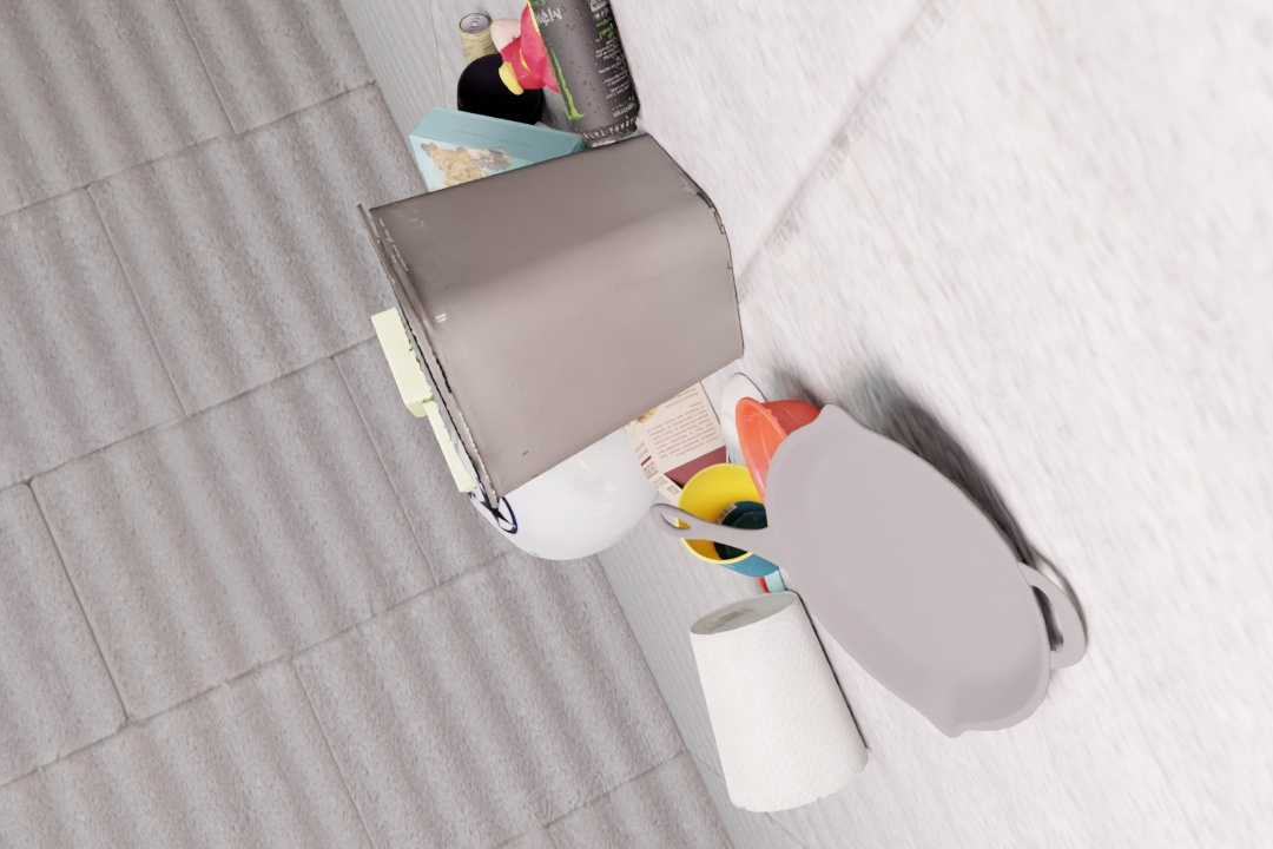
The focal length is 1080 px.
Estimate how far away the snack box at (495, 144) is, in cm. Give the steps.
Endpoints: (423, 180), (581, 138)
True size ≈ 15.8 cm
Apparent size = √((581 - 423)² + (180 - 138)²) = 163 px
Depth = focal length · true size / apparent size = 1080 · 15.8 / 163 = 104.7 cm
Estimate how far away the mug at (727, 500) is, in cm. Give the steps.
Endpoints: (720, 463), (747, 576)
True size ≈ 9.4 cm
Apparent size = √((747 - 720)² + (576 - 463)²) = 116 px
Depth = focal length · true size / apparent size = 1080 · 9.4 / 116 = 87.5 cm
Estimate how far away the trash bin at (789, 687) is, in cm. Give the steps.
Endpoints: (742, 600), (810, 804)
True size ≈ 19.7 cm
Apparent size = √((810 - 742)² + (804 - 600)²) = 215 px
Depth = focal length · true size / apparent size = 1080 · 19.7 / 215 = 99.0 cm
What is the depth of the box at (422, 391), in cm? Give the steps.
Endpoints: (379, 312), (466, 493)
True size ≈ 14.9 cm
Apparent size = √((466 - 379)² + (493 - 312)²) = 201 px
Depth = focal length · true size / apparent size = 1080 · 14.9 / 201 = 80.1 cm
